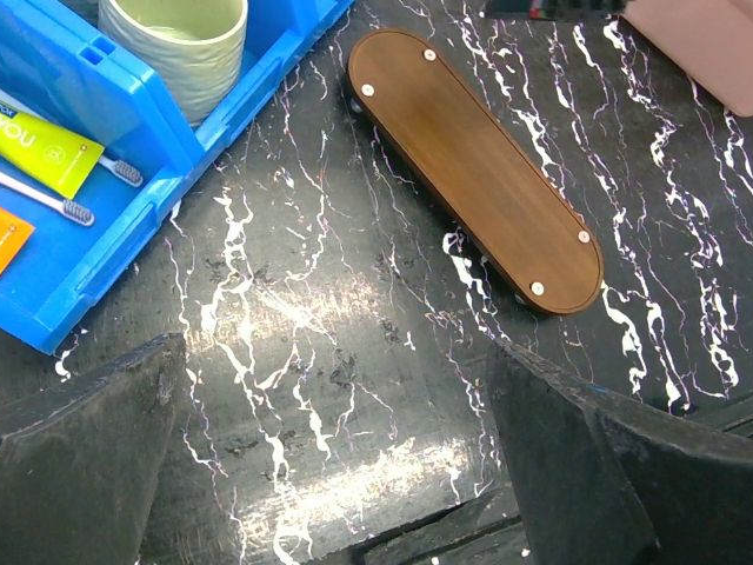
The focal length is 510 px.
- gripper tip distance to the blue bin located at (x=22, y=41): 299 mm
- the green tube L-R distance from jaws: 207 mm to the left
- distance from camera to the green tube: 355 mm
